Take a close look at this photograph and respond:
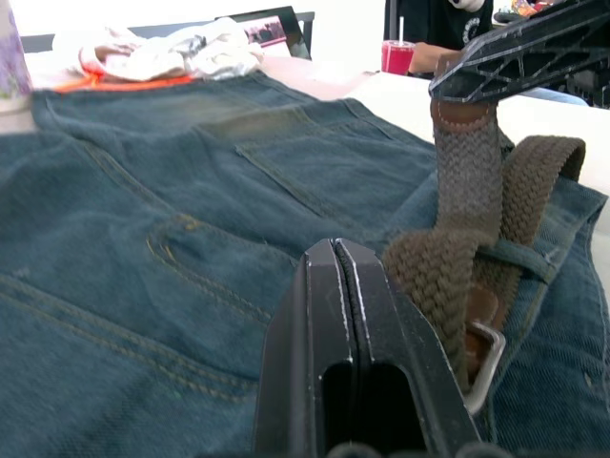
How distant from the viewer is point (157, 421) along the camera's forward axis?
118 millimetres

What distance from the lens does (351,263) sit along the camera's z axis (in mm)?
78

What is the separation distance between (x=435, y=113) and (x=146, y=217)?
169 mm

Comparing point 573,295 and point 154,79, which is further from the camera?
point 154,79

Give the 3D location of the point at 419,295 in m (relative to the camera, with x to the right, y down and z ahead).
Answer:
(0.036, 0.021, 0.115)

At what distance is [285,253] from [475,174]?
0.106m

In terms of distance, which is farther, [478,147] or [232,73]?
[232,73]

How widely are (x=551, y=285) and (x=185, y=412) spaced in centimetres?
17.2

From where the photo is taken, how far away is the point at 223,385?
0.420 feet

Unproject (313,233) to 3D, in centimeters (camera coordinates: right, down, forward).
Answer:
(0.5, 0.3, 20.4)

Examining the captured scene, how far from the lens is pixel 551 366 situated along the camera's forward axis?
144 millimetres

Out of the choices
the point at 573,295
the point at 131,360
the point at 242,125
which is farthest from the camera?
the point at 242,125

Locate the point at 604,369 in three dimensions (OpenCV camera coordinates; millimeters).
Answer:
(118, 56, 144)

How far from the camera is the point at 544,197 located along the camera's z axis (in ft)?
0.648

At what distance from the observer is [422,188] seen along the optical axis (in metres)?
0.240

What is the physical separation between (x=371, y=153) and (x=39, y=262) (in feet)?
0.807

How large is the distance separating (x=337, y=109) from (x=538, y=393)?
12.58 inches

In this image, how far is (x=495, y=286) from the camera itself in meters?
0.172

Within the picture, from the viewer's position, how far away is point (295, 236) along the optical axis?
0.654ft

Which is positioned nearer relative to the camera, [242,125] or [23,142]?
[23,142]

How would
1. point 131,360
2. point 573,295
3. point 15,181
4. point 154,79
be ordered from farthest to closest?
point 154,79 > point 15,181 > point 573,295 > point 131,360

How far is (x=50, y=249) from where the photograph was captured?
0.188 metres

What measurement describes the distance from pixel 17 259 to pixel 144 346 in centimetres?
9.3
